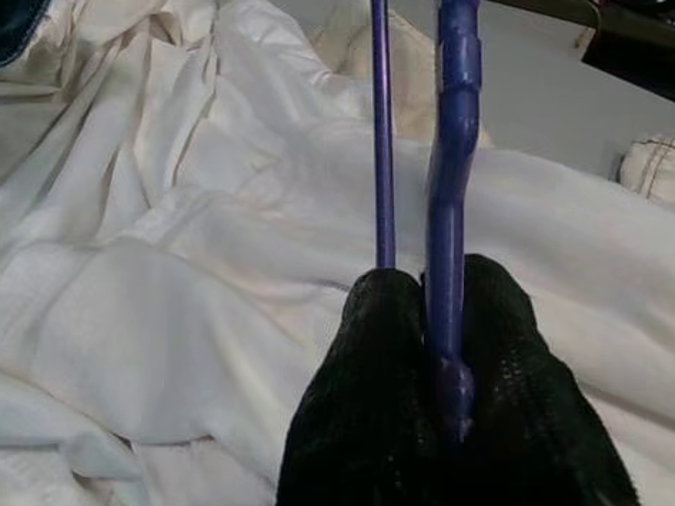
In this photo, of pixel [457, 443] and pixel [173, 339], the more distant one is pixel [173, 339].
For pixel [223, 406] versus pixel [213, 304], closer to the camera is pixel [223, 406].
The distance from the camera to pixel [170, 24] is 37.5 centimetres.
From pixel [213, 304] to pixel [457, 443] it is 11.5 centimetres.
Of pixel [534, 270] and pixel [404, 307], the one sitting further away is pixel [534, 270].
